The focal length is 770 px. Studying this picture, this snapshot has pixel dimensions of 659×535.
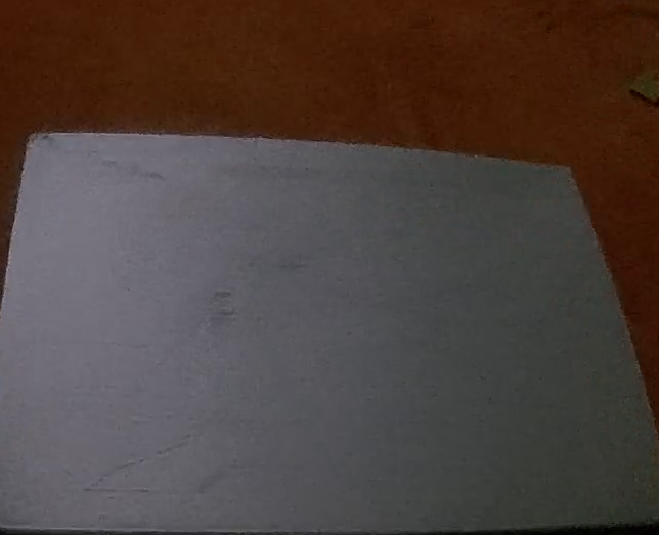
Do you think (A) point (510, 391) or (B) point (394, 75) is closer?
(A) point (510, 391)

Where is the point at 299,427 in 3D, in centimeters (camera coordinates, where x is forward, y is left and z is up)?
(41.6, 1.6, -8.7)

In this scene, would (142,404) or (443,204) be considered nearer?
(142,404)

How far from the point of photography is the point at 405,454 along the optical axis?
41.8cm

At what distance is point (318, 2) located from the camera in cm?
89.1

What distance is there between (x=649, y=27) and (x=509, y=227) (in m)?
0.706

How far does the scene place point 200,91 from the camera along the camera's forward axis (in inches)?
29.79

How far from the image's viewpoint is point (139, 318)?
1.434 feet

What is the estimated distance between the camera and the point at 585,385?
1.529ft

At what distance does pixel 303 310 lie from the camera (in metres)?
0.460

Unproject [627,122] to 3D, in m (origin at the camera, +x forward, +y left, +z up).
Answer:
(0.876, -0.363, 0.183)

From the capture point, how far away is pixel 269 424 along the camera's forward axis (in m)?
0.414

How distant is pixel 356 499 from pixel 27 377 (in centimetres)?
19.4

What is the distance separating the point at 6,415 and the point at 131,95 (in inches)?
16.89

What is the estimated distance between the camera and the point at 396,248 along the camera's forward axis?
1.644 feet

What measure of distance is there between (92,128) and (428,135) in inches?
13.07

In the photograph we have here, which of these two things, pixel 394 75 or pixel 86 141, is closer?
pixel 86 141

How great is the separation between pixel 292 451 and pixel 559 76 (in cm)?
66.7

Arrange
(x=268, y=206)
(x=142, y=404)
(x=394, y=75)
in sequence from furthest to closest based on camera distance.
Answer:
(x=394, y=75), (x=268, y=206), (x=142, y=404)

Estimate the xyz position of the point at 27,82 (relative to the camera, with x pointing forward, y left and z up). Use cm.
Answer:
(71.3, 28.9, 19.3)

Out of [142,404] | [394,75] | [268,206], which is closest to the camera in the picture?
[142,404]

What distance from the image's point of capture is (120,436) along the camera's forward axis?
393 mm

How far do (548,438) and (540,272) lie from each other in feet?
0.394
